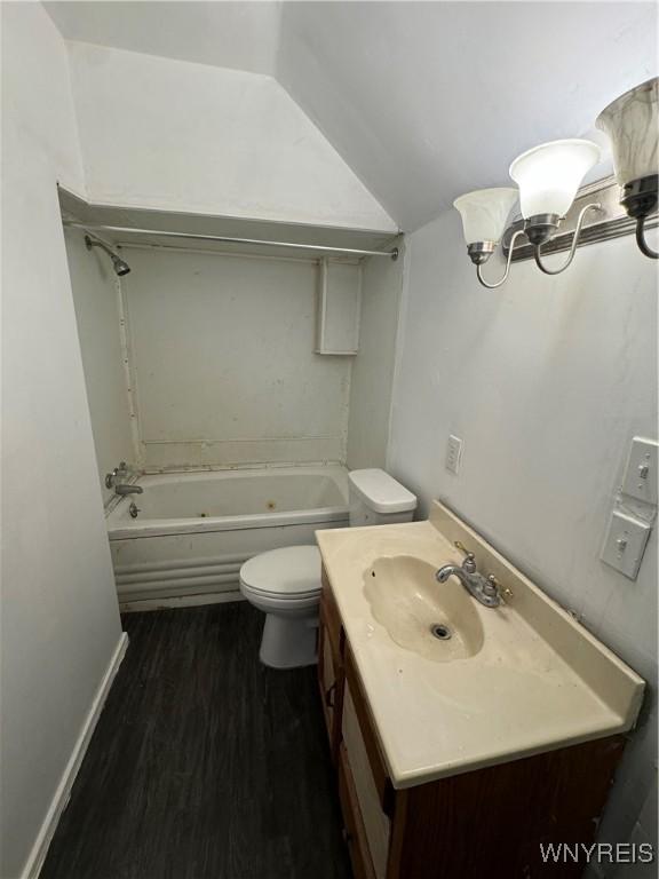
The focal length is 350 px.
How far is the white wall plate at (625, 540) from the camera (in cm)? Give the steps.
Edges: (632, 516), (615, 571)
Physical span: about 11.3 cm
Apparent span = sqrt((632 - 615)^2 + (571 - 516)^2) = 58 px
Depth = focal length * physical span / apparent span = 350 * 11.3 / 58 = 68.2 cm
